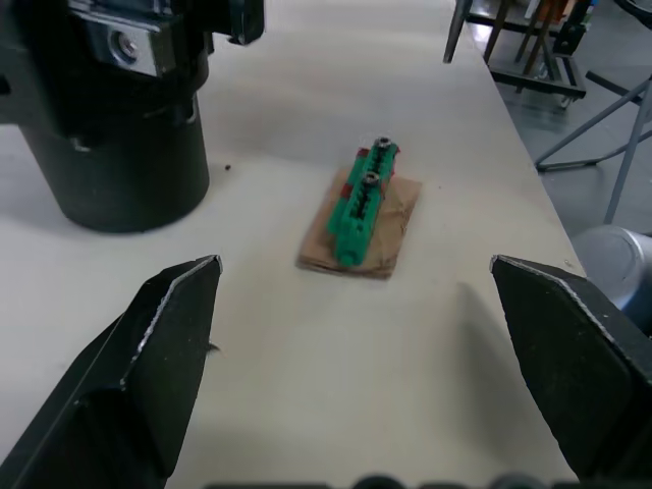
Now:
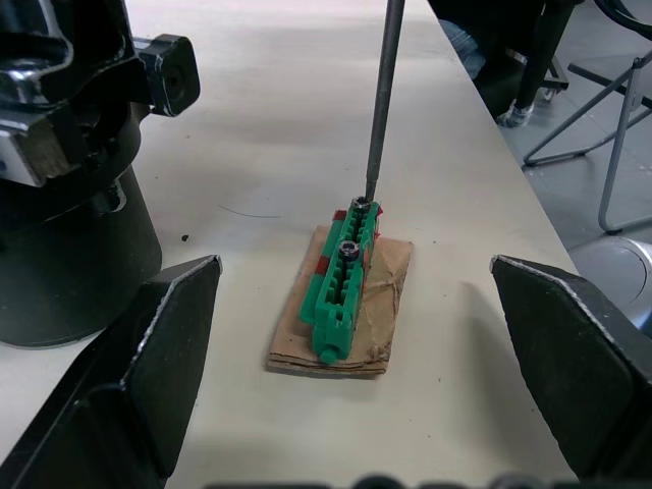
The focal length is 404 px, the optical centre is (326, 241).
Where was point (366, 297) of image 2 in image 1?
[379, 221]
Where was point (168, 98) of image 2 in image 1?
[243, 29]
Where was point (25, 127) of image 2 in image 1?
[158, 29]
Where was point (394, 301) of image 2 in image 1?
[402, 225]
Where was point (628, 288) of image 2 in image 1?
[616, 273]
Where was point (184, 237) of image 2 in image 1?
[227, 167]
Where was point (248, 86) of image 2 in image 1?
[282, 53]
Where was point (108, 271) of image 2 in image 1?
[174, 175]
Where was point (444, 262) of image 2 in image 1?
[447, 203]
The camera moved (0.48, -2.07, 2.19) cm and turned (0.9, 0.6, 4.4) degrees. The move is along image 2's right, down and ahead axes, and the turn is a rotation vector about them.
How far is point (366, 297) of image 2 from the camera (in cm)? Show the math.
Same point in image 1: (379, 221)
Lens distortion: small
Without the rotation = (379, 221) rotated by (-0.9, -0.6, -4.4) degrees = (373, 224)
Shift in y = 224 - 297 = -73 px
Pixels from centre = 224 - 241 = -17 px
Depth = (focal length × move down - pixels from centre × move ahead) / shift = (404 × (-2.07) - (-17) × 2.19) / (-73) = (-836.28 - (-37.23)) / (-73) = -799.05 / (-73) = 10.9 cm
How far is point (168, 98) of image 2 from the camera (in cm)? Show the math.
Same point in image 1: (243, 29)
Lens distortion: small
Without the rotation = (243, 29) rotated by (-0.9, -0.6, -4.4) degrees = (224, 44)
Shift in x = 224 - 168 = 56 px
Pixels from centre = 224 - 326 = -102 px
Depth = (focal length × move right - pixels from centre × move ahead) / shift = (404 × 0.48 - (-102) × 2.19) / 56 = (193.92 - (-223.38)) / 56 = 417.3 / 56 = 7.5 cm
